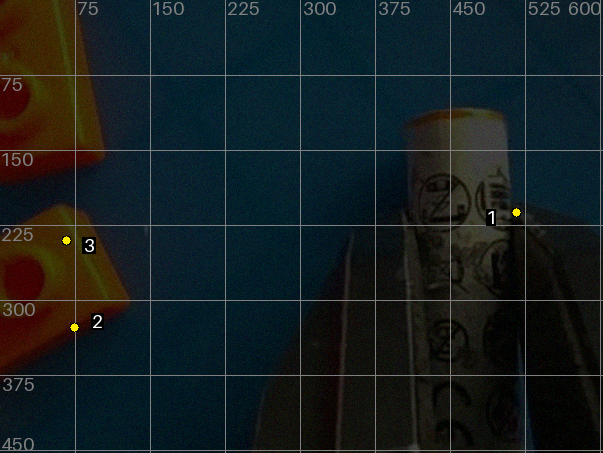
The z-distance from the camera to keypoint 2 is 3.9 in.
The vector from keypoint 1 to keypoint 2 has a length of 2.3 in.
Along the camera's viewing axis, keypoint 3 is 3.9 in out.
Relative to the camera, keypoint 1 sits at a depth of 3.6 in.
